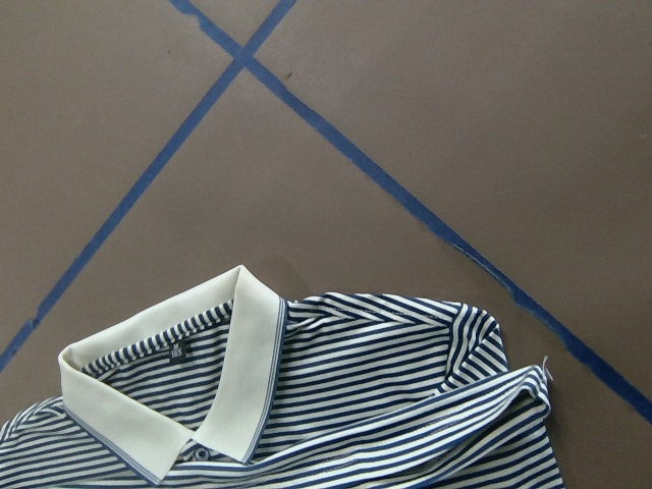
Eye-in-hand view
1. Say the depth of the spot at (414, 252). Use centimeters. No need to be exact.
31 centimeters
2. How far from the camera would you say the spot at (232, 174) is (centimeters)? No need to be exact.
34 centimeters
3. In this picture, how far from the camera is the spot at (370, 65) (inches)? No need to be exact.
13 inches
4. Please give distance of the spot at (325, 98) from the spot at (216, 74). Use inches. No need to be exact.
3 inches
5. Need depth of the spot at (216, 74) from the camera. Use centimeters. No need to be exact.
35 centimeters
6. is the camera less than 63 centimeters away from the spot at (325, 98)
yep
